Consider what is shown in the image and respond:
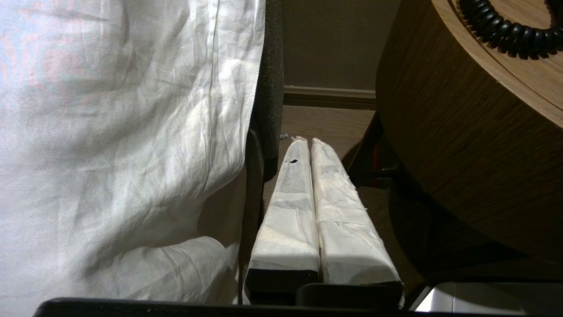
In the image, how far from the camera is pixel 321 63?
76.8cm

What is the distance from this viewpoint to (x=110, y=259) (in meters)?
0.142

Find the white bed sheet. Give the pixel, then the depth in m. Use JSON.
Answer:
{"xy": [122, 132], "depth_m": 0.155}

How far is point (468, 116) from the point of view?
22.8 centimetres

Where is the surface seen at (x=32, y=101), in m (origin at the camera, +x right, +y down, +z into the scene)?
(-0.109, -0.026, 0.124)

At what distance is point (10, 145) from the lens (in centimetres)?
11.8

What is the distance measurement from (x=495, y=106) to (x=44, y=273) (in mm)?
279

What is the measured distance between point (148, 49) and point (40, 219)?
10.7 centimetres

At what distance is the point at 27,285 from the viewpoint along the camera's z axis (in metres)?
0.120

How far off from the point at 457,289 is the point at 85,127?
1.652ft

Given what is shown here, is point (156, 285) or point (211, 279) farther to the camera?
point (211, 279)

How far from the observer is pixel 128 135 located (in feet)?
0.517

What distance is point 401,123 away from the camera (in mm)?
330

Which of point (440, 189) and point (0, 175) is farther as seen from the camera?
point (440, 189)

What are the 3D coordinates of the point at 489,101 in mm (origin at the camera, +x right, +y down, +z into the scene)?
(147, -43, 205)

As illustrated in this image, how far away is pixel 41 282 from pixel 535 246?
0.374 meters

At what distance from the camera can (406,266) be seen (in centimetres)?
72.5

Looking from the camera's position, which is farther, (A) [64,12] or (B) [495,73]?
(B) [495,73]
